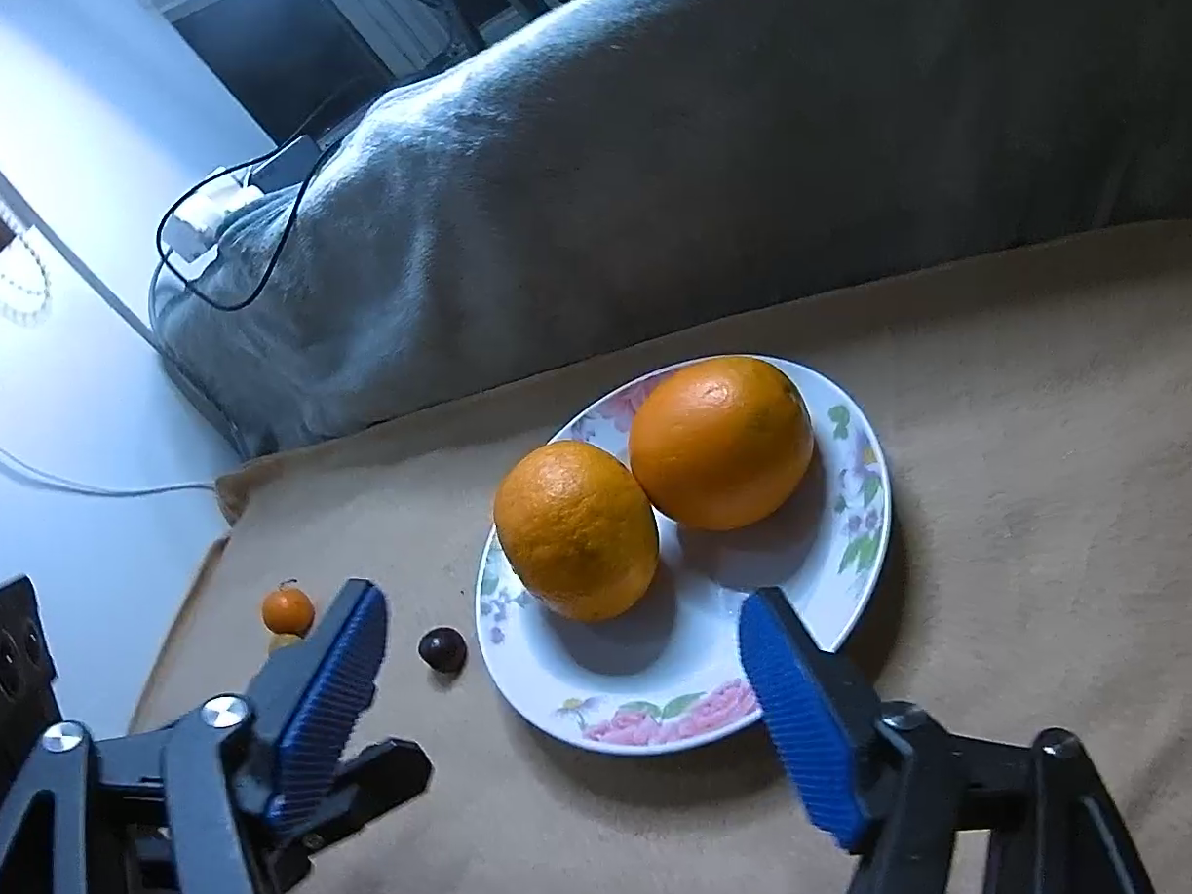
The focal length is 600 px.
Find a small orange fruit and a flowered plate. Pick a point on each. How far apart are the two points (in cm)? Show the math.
Small orange fruit: at (724, 435), depth ≈ 20.0 cm
Flowered plate: at (648, 681), depth ≈ 21.3 cm
Offset across the image ≈ 9.6 cm
Depth offset = 21.3 - 20.0 = 1.3 cm
Total distance = √(offset across the image² + depth offset²) = √(9.6² + 1.3²) = 9.7 cm
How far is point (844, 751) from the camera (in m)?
0.064
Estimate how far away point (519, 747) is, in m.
0.233
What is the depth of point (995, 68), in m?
0.158
